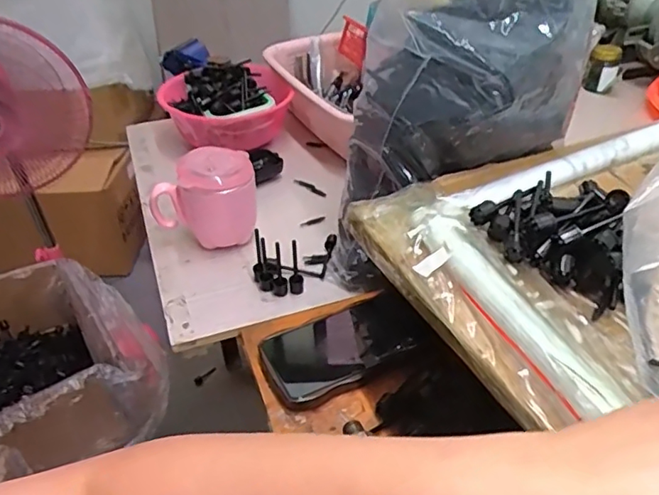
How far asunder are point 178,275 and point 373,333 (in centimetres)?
23.6

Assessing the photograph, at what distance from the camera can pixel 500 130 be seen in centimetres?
46.3

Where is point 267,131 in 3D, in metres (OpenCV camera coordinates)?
(-0.087, -0.162, 0.772)

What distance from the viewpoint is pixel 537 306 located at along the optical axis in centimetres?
33.3

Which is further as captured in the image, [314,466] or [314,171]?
[314,171]

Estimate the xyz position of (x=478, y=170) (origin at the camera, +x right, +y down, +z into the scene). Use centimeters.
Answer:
(12.8, -6.6, 48.0)

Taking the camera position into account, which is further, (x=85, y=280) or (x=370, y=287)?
(x=85, y=280)

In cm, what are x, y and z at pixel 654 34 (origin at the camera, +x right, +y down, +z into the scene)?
(50.8, -33.2, 87.5)

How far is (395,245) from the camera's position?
1.305 feet

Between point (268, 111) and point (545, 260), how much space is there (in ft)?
1.55

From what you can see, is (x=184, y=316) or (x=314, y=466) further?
(x=184, y=316)

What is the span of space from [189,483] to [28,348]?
0.90 meters

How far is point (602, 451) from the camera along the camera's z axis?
18.4 cm

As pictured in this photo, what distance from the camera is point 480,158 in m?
0.49

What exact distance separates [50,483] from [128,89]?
4.835 feet

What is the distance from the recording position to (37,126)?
96.4 centimetres

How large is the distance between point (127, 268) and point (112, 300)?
62.0cm

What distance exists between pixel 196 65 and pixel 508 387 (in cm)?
75.3

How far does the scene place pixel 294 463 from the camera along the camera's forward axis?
0.23m

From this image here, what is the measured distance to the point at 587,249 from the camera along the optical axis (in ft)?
1.14

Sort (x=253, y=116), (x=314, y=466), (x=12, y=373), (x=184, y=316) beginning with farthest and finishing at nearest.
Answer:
1. (x=12, y=373)
2. (x=253, y=116)
3. (x=184, y=316)
4. (x=314, y=466)

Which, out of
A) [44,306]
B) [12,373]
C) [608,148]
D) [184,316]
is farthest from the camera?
[44,306]

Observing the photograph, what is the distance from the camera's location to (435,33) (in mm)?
421
